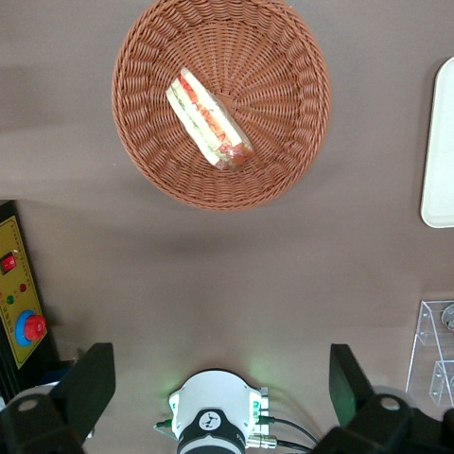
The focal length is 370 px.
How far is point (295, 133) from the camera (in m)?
0.54
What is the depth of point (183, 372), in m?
0.74
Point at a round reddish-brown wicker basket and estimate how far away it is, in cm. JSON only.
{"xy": [253, 52], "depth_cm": 50.6}
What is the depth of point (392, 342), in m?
0.72
